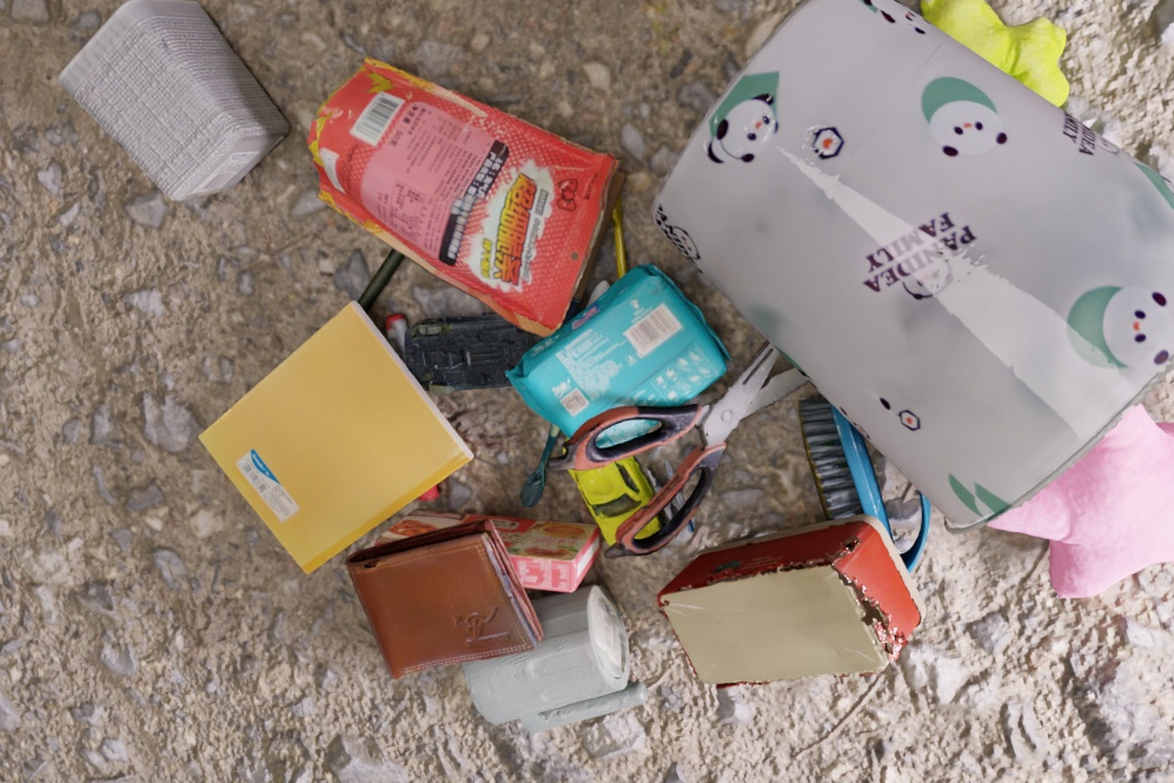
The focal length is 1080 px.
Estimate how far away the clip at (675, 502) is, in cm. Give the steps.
Edges: (652, 465), (683, 543)
Physical span across the view ≈ 6.2 cm
Span in the image = √((683 − 652)² + (543 − 465)²) = 84 px
Depth = focal length × physical span ÷ span in the image = 1080 × 6.2 ÷ 84 = 79.7 cm
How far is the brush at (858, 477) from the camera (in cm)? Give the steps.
Edges: (799, 418), (924, 546)
Physical span across the view ≈ 12.2 cm
Span in the image = √((924 − 799)² + (546 − 418)²) = 179 px
Depth = focal length × physical span ÷ span in the image = 1080 × 12.2 ÷ 179 = 73.6 cm
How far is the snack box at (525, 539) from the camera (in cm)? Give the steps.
Edges: (377, 539), (594, 561)
Physical span across the view ≈ 16.2 cm
Span in the image = √((594 − 377)² + (561 − 539)²) = 218 px
Depth = focal length × physical span ÷ span in the image = 1080 × 16.2 ÷ 218 = 80.3 cm
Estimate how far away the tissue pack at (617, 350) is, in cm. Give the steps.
Edges: (548, 423), (696, 307)
Physical span across the view ≈ 12.8 cm
Span in the image = √((696 − 548)² + (423 − 307)²) = 188 px
Depth = focal length × physical span ÷ span in the image = 1080 × 12.8 ÷ 188 = 73.5 cm
